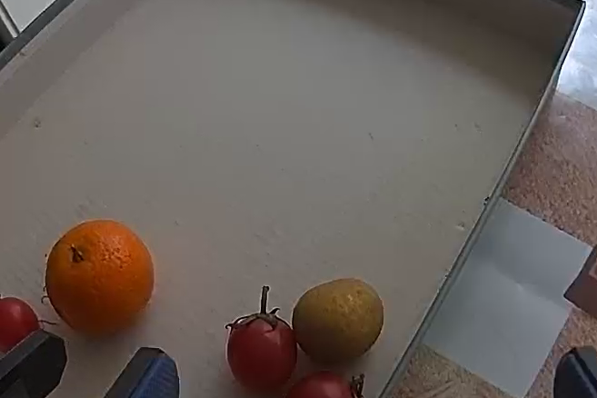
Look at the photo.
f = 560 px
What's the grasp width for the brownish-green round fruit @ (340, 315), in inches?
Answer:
roughly 1.1 inches
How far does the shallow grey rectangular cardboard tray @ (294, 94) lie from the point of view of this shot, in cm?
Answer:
roughly 22.7 centimeters
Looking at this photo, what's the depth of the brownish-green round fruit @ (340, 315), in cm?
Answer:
roughly 15.9 centimeters
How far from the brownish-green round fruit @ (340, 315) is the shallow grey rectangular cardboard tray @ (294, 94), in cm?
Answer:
roughly 10.6 centimeters
